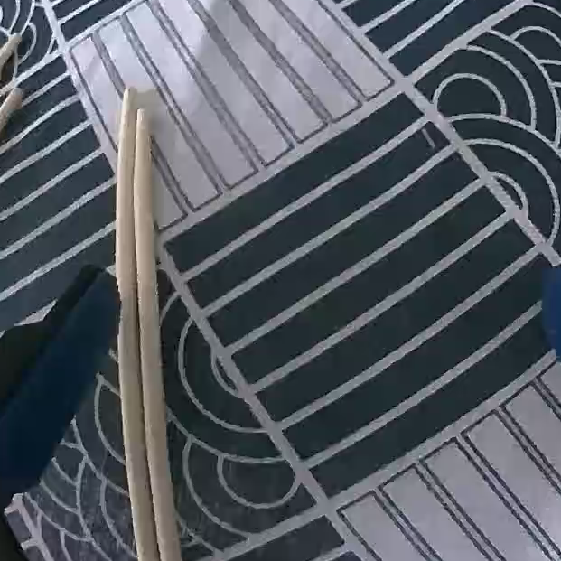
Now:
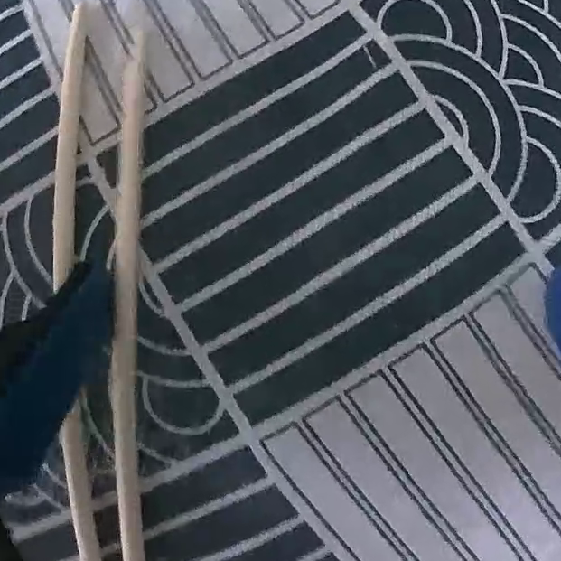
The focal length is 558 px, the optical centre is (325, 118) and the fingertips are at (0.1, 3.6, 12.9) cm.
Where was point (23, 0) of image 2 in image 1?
[79, 90]
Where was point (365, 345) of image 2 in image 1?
[439, 414]
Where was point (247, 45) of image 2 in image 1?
[306, 130]
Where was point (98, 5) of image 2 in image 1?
[155, 94]
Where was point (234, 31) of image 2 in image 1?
[293, 116]
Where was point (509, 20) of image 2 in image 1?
[560, 88]
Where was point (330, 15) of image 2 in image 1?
[386, 97]
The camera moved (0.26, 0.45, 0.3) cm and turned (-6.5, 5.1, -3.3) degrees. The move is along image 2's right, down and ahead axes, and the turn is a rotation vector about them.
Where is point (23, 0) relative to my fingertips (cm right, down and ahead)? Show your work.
Match in image 1: (79, 90)
Lens distortion: too large to triangulate
Depth ~ 14.3 cm
Right of the camera ~ -8.8 cm
Down from the camera ~ -3.4 cm
Offset = (right, down, depth) - fingertips = (-8.8, -3.4, 14.3) - (0.1, 3.6, 12.9) = (-8.9, -7.0, 1.4) cm
Between the fingers? no
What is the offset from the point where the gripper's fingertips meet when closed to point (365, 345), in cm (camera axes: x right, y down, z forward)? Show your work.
Match in image 1: (439, 414)
Lens distortion: too large to triangulate
Depth ~ 11.1 cm
Right of the camera ~ 0.9 cm
Down from the camera ~ 4.8 cm
Offset = (right, down, depth) - fingertips = (0.9, 4.8, 11.1) - (0.1, 3.6, 12.9) = (0.8, 1.2, -1.8) cm
Between the fingers? yes
